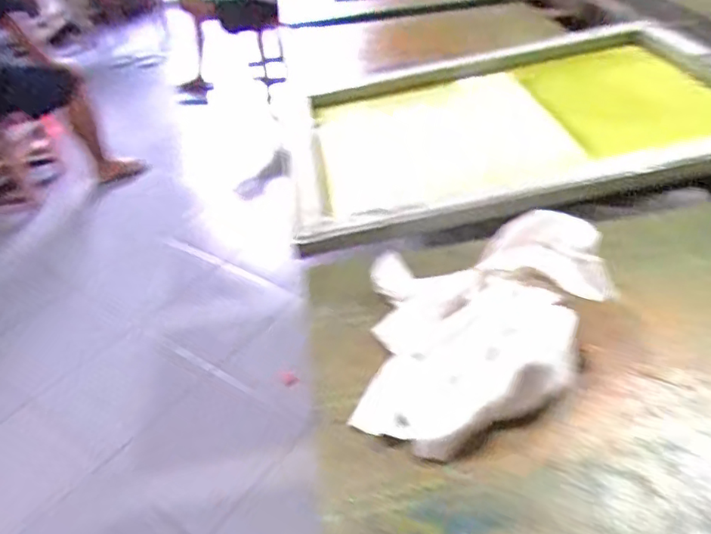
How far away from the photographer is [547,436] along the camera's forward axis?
44.1 cm

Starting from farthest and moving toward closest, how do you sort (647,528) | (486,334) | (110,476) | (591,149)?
(110,476)
(591,149)
(486,334)
(647,528)

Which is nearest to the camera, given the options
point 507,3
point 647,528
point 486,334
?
point 647,528

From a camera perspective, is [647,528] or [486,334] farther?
[486,334]

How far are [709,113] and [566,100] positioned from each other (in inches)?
8.15

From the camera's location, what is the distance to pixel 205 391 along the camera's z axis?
1.691 metres

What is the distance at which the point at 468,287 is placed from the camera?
52.1cm

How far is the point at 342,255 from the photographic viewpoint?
2.052 ft

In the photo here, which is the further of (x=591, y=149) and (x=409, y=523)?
(x=591, y=149)

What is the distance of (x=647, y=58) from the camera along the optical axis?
891 mm

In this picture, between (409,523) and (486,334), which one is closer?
(409,523)

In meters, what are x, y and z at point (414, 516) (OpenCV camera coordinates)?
(0.041, 0.174, 0.404)

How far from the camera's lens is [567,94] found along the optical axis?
2.934ft

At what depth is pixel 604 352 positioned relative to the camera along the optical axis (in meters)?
0.496

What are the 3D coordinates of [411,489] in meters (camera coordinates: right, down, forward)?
(0.040, 0.160, 0.419)

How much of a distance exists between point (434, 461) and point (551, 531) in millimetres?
93

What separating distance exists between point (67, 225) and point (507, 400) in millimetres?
2558

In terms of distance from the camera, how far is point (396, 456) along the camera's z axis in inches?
17.40

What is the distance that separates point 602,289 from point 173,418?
4.635 feet

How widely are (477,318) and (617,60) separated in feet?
2.115

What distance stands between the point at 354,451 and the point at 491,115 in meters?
0.559

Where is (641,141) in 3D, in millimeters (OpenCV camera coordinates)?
(426, -188, 851)

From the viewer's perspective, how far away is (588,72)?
90.9 cm
